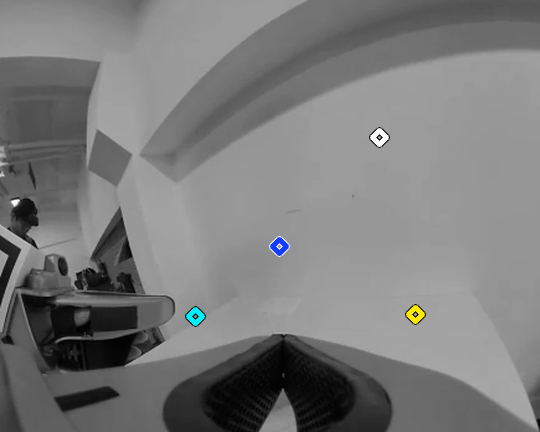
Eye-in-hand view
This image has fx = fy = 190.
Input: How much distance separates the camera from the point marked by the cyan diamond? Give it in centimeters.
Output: 78.5cm
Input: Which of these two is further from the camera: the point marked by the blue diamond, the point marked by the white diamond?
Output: The point marked by the blue diamond
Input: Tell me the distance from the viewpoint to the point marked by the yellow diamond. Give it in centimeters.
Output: 30.6cm
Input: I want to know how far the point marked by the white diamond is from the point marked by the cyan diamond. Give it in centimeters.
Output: 98.2cm
